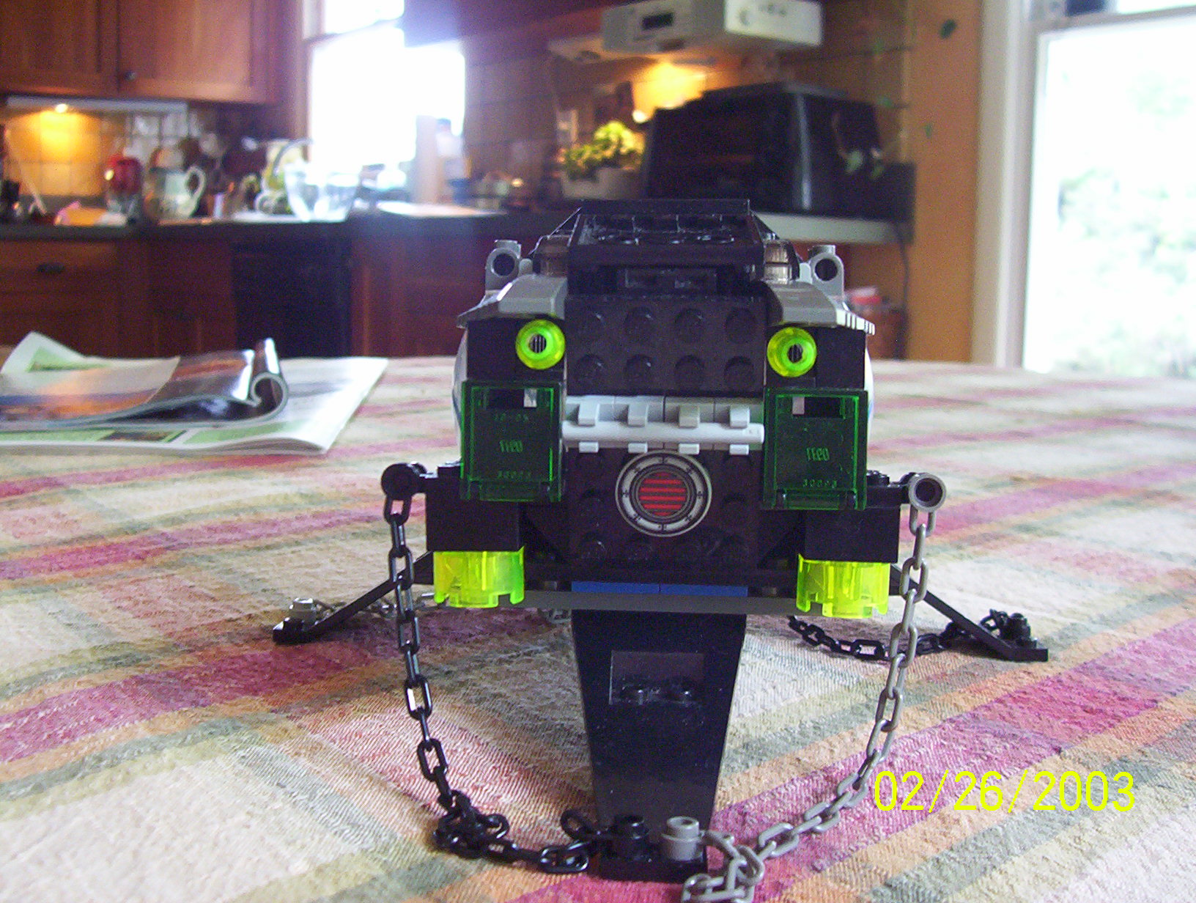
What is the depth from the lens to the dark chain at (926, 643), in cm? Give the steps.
Opposite edges: (803, 640), (1030, 631)
Real span across the view: about 5.3 cm
Apparent span = sqrt((1030 - 803)^2 + (640 - 631)^2) = 227 px
Focal length: about 1490 px
Depth = focal length * real span / apparent span = 1490 * 5.3 / 227 = 34.8 cm
